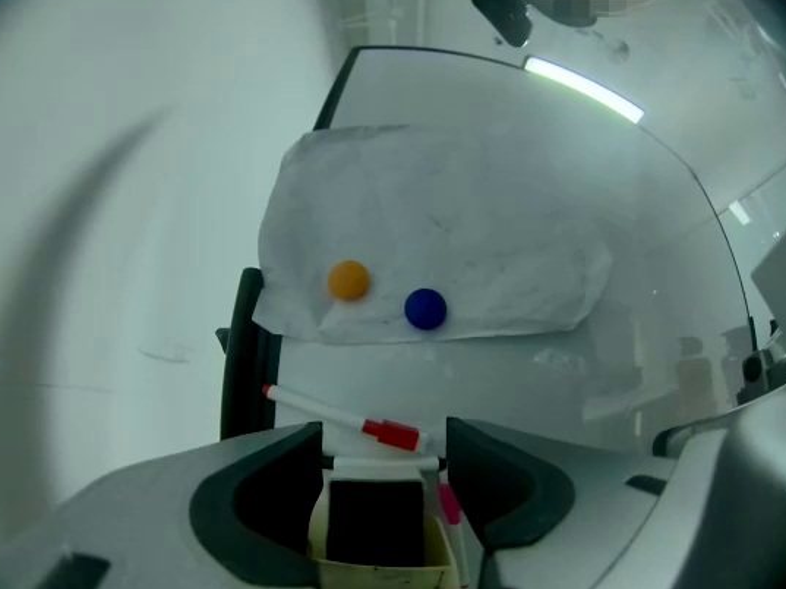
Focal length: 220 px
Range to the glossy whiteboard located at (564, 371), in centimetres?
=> 14.3
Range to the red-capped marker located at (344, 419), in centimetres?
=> 13.8
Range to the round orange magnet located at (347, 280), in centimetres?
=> 15.7
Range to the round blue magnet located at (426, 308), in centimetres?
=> 14.8
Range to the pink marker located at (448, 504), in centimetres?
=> 11.6
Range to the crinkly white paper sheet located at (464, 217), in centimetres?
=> 16.5
